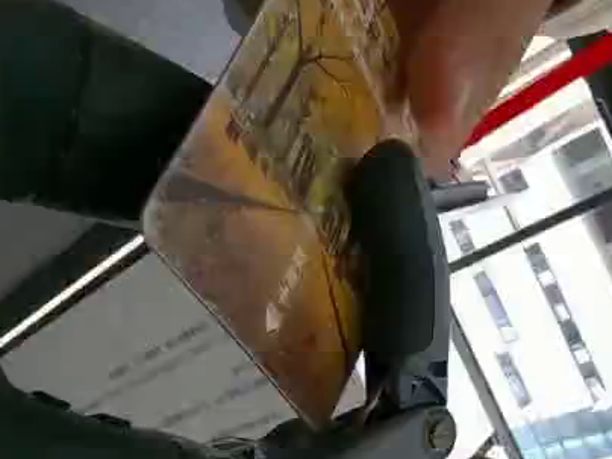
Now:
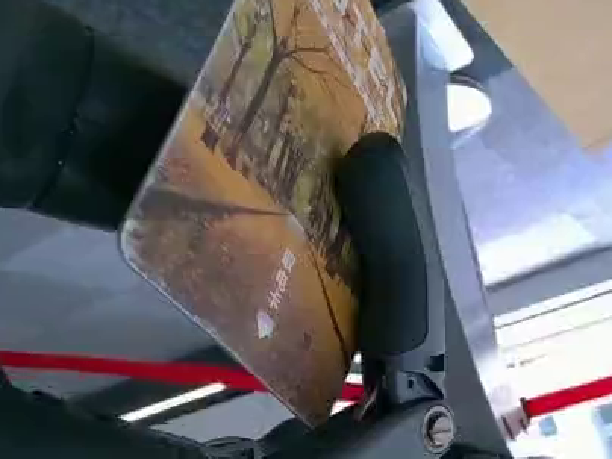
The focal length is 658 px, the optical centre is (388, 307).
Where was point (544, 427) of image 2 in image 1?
[512, 183]
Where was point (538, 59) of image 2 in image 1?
out of view
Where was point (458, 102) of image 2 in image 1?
out of view
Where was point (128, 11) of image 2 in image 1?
out of view
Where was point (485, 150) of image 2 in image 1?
out of view
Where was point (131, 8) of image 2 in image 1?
out of view
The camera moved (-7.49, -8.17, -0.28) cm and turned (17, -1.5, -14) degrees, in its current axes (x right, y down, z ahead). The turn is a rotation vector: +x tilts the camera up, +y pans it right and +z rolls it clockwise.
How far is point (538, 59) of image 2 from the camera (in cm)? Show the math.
Same point in image 1: out of view, so can't triangulate
Estimated depth ≈ 44.5 cm
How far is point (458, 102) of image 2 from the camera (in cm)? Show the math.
Same point in image 1: out of view, so can't triangulate
Estimated depth ≈ 177.2 cm
